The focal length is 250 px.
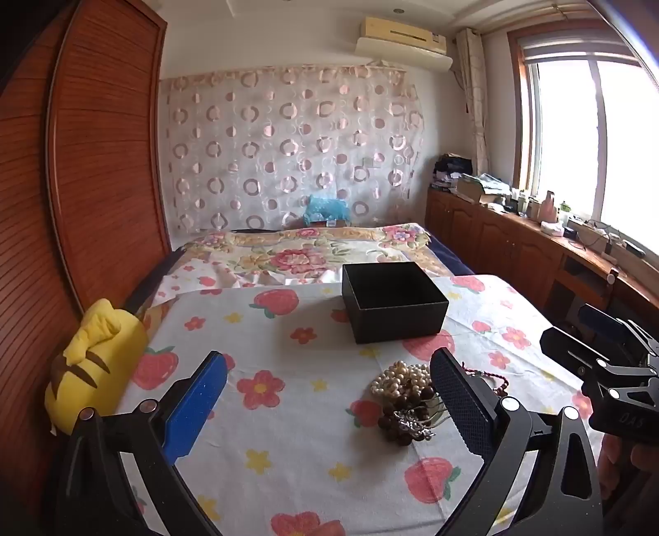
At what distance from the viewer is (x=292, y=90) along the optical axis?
163.1 cm

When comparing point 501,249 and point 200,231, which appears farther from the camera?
point 200,231

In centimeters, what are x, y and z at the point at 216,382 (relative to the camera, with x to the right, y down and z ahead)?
(-4.8, 4.3, 9.3)

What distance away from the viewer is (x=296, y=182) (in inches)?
80.08

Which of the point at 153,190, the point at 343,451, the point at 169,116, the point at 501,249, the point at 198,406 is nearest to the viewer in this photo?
the point at 198,406

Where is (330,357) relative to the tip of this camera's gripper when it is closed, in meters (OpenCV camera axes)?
(0.002, 0.061, 0.177)

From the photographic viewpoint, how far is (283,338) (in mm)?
336

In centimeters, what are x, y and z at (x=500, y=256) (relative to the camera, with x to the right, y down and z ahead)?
(112.6, -16.0, 139.2)

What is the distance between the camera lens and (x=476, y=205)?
1561 millimetres

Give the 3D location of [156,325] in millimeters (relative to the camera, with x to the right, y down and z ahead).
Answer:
(-427, 110, 516)

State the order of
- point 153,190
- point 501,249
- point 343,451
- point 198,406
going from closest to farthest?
1. point 198,406
2. point 343,451
3. point 153,190
4. point 501,249

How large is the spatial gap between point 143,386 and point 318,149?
2.10 m

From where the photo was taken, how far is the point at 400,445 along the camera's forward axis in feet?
0.65

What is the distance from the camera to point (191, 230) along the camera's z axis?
2038 mm

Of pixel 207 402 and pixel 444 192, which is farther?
pixel 444 192

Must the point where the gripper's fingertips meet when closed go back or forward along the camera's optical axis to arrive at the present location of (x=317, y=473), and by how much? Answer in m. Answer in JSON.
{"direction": "forward", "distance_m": 0.046}

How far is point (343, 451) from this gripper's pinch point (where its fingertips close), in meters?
0.14

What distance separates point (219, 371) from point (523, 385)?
1.141 ft

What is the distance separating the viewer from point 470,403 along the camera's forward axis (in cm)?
6.8

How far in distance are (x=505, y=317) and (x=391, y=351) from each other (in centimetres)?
23.7

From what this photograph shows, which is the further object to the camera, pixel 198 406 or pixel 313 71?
pixel 313 71

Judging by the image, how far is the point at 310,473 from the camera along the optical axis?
6.93 inches

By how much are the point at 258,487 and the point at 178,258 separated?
1199 millimetres

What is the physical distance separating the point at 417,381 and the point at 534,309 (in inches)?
13.68

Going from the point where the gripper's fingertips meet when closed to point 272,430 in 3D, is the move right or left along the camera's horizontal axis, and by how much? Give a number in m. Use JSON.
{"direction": "left", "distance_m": 0.056}

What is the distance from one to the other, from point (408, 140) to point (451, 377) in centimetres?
234.8

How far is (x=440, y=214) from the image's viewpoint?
6.762 ft
